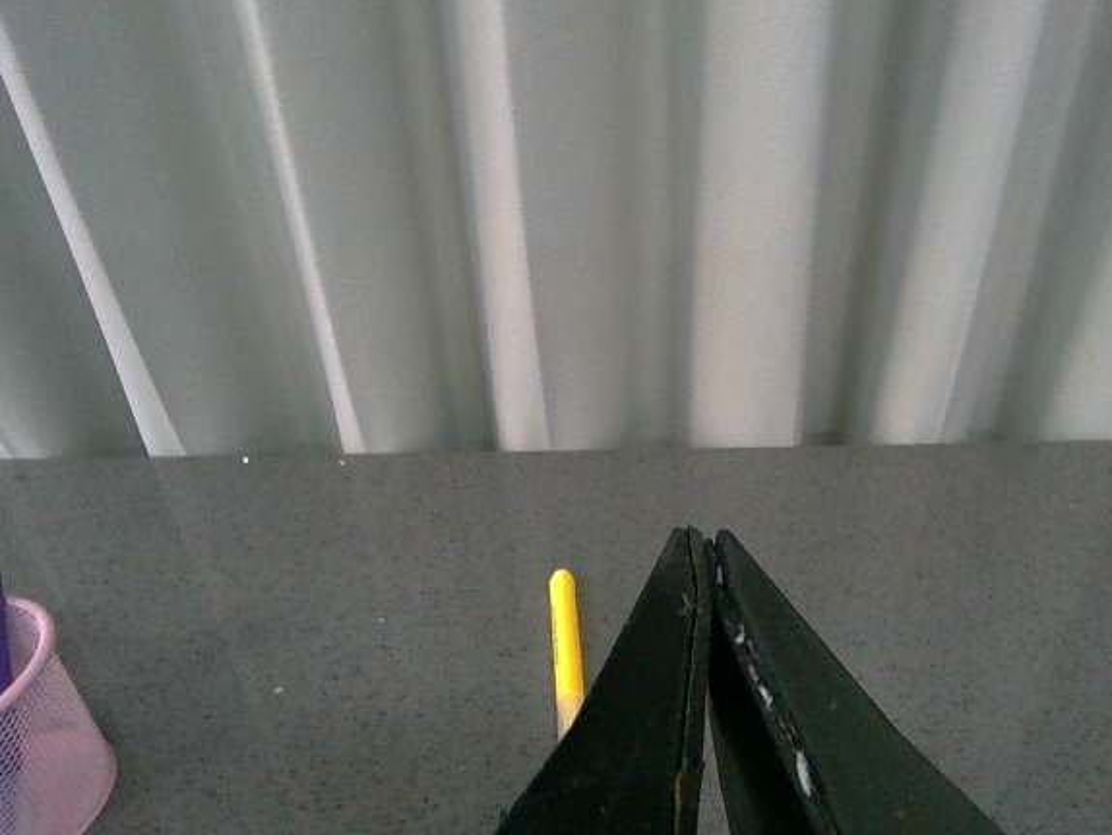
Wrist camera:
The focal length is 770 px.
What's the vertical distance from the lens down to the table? ~14.3 in
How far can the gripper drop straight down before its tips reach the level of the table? ~11.6 in
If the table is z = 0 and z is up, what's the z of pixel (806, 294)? ~5.4 in
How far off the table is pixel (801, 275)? ~6.0 in
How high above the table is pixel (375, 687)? ~0.0 in
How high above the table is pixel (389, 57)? ~11.9 in
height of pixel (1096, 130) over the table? ~9.6 in
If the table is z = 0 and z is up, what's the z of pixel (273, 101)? ~11.1 in
